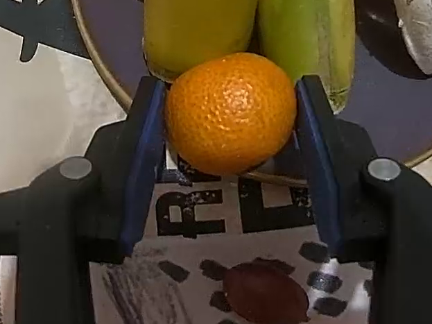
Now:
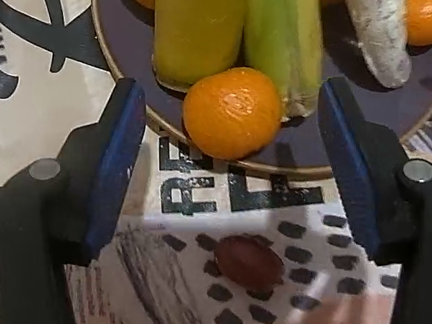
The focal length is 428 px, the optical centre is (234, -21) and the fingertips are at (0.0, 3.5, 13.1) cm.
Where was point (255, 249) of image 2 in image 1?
[272, 277]
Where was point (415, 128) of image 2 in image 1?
out of view
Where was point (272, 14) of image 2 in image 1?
out of view
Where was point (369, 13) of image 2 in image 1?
out of view
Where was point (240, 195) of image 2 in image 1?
[254, 211]
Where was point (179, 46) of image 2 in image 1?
[174, 27]
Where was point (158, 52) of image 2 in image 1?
[149, 34]
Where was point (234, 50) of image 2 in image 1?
[246, 31]
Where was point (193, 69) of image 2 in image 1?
[192, 56]
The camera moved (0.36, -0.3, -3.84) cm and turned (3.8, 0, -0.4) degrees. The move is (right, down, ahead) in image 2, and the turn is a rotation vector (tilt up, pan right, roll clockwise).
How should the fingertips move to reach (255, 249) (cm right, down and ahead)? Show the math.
Match in image 1: (272, 277)
Lens distortion: too large to triangulate
Depth by eye ≈ 13.9 cm
Right of the camera ≈ 0.8 cm
Down from the camera ≈ 10.2 cm
From the fingertips = (right, down, depth) - fingertips = (0.8, 10.2, 13.9) - (0.0, 3.5, 13.1) = (0.8, 6.7, 0.8) cm
Between the fingers? no
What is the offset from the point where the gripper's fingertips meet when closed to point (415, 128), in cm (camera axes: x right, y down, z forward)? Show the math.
Match in image 1: out of view, so can't triangulate
Depth by eye ≈ 17.7 cm
Right of the camera ≈ 8.4 cm
Down from the camera ≈ 6.9 cm
From the fingertips = (right, down, depth) - fingertips = (8.4, 6.9, 17.7) - (0.0, 3.5, 13.1) = (8.4, 3.4, 4.6) cm
Between the fingers? no
